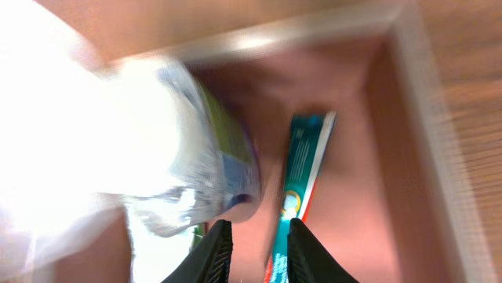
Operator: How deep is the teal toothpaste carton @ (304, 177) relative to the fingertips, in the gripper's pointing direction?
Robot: approximately 3.1 inches
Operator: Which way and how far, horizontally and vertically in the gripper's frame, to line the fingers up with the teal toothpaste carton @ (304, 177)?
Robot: 1.4 inches right; 1.1 inches down
